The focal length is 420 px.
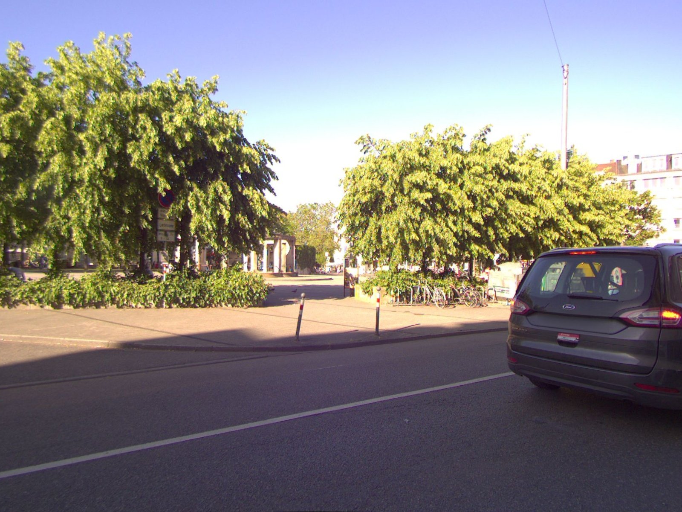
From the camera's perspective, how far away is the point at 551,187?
20.0m

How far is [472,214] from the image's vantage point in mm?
16112

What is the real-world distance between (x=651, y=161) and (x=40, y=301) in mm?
84932

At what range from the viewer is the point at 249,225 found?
13.8m

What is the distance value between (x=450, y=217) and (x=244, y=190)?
26.7ft

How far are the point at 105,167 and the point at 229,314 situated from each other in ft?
17.6

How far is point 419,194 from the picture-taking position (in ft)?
50.3

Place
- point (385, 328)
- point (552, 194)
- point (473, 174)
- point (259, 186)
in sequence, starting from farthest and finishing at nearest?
1. point (552, 194)
2. point (473, 174)
3. point (259, 186)
4. point (385, 328)

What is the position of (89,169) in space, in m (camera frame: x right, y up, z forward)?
(-6.76, 2.24, 10.94)

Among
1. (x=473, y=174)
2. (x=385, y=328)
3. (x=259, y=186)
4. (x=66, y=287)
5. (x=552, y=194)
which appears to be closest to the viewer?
(x=385, y=328)

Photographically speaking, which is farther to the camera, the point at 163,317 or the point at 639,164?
the point at 639,164

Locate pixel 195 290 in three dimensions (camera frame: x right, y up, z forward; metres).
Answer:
(-4.71, -1.07, 13.35)

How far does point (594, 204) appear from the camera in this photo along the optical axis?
71.3 ft

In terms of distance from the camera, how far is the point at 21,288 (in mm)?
11940

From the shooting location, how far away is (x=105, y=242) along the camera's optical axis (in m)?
12.0

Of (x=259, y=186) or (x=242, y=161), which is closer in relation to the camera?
(x=242, y=161)

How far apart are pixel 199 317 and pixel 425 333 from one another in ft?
19.1

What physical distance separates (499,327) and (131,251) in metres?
11.6

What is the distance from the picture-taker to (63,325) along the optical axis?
9060 millimetres

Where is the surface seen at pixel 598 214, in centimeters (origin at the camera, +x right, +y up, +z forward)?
(1211, 185, 2045)

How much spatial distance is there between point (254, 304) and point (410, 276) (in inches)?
244

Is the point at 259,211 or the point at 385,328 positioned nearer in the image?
the point at 385,328

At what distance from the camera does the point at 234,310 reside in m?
12.4
